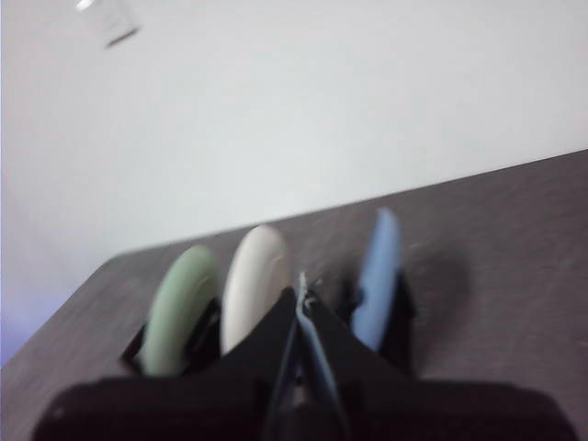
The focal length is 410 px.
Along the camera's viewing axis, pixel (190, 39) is 75.6 centimeters out.
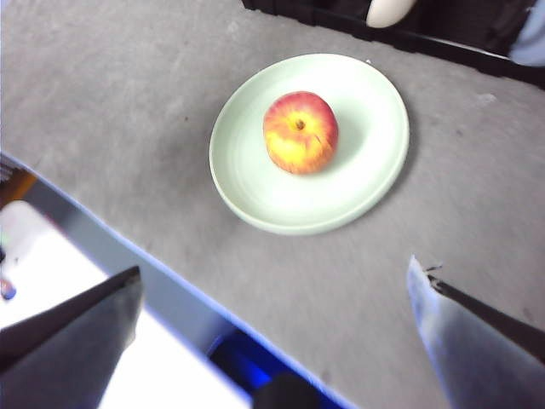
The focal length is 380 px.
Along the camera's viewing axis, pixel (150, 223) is 41.6 centimeters out.
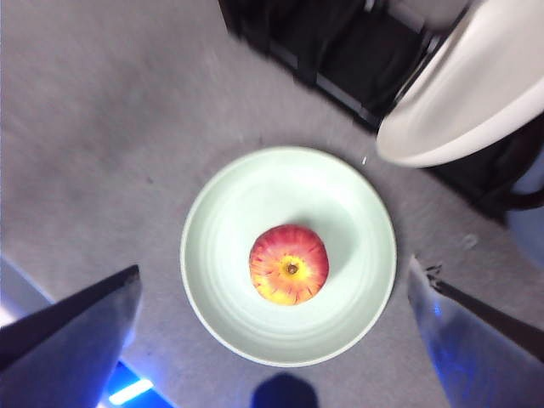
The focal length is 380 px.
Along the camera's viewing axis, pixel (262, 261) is 31.1 centimeters out.
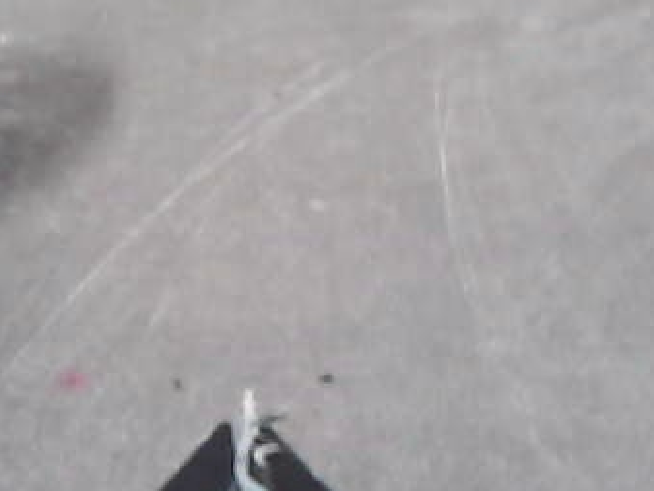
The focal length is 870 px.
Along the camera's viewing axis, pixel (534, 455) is 28.4 centimeters out.
